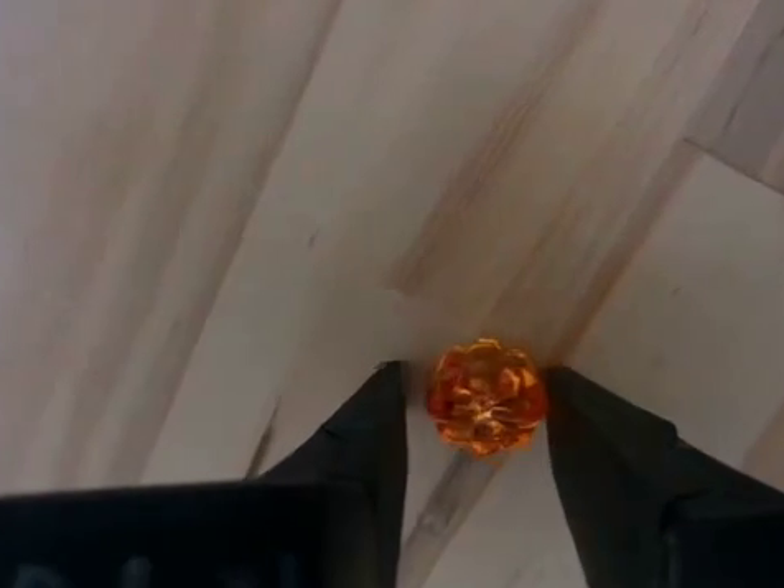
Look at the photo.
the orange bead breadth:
2 centimeters
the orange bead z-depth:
9 centimeters
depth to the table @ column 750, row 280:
9 centimeters
